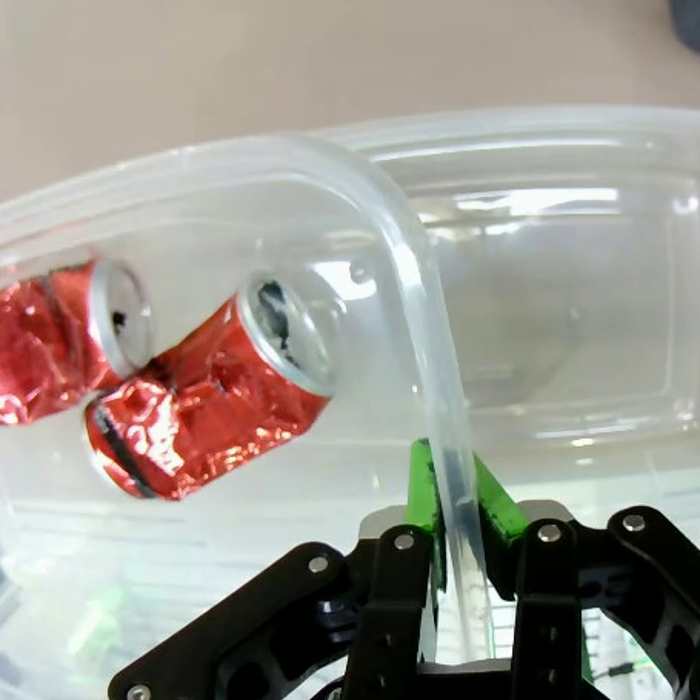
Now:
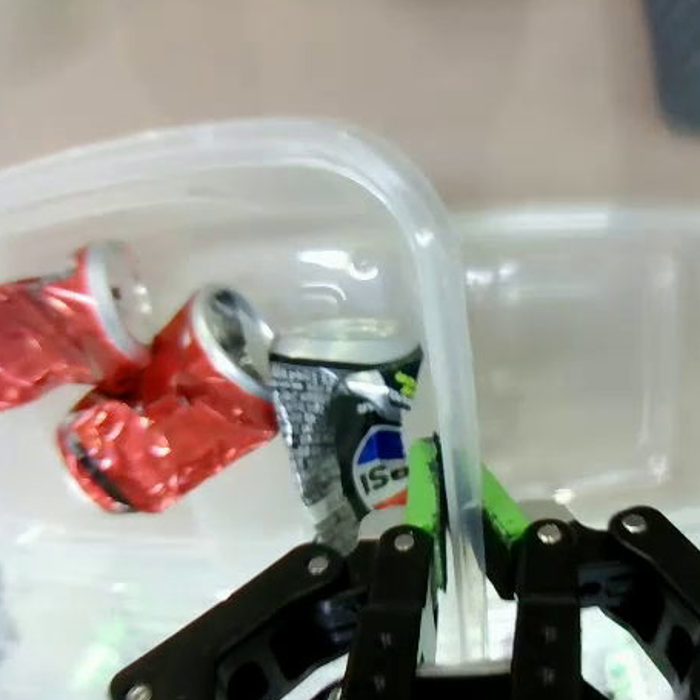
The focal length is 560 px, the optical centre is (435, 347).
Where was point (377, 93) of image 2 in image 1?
[371, 11]
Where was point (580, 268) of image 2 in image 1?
[595, 192]
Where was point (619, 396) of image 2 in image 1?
[640, 334]
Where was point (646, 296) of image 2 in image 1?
[669, 224]
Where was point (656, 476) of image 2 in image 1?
[682, 422]
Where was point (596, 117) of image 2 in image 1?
[607, 32]
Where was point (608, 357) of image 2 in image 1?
[628, 291]
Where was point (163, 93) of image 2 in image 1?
[149, 27]
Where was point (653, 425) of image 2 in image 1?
[678, 368]
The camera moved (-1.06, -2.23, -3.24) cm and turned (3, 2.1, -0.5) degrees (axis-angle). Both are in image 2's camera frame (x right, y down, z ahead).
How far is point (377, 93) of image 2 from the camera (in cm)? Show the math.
Same point in image 1: (371, 11)
Lens distortion: too large to triangulate
Estimated depth ≈ 33.4 cm
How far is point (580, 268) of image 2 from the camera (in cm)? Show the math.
Same point in image 1: (595, 192)
Lens distortion: too large to triangulate
Estimated depth ≈ 35.2 cm
